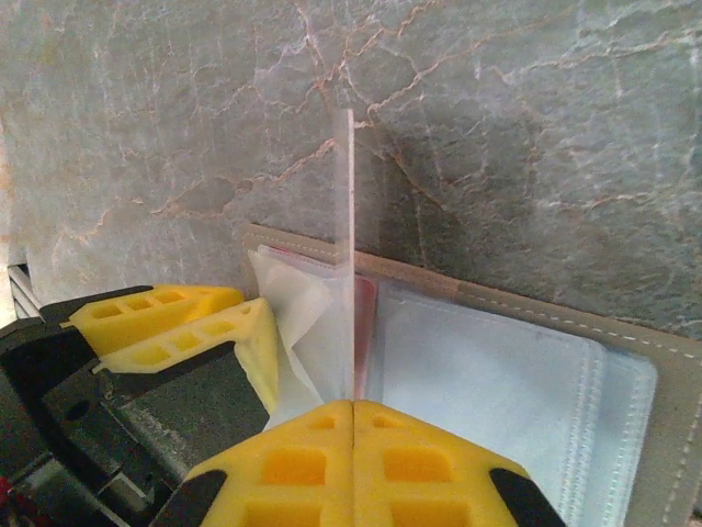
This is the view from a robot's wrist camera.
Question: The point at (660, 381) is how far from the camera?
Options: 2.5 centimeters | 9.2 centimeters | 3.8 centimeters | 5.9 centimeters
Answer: 9.2 centimeters

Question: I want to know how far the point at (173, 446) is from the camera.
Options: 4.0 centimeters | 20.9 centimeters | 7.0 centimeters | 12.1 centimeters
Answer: 12.1 centimeters

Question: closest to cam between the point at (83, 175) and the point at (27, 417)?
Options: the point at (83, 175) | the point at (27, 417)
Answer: the point at (27, 417)

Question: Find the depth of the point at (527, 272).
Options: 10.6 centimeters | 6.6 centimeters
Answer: 10.6 centimeters

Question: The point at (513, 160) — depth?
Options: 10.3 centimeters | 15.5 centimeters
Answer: 10.3 centimeters

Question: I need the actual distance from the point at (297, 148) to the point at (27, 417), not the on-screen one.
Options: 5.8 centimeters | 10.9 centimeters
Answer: 10.9 centimeters

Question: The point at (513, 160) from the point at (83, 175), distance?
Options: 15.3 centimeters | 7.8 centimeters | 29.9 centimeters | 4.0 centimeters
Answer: 29.9 centimeters

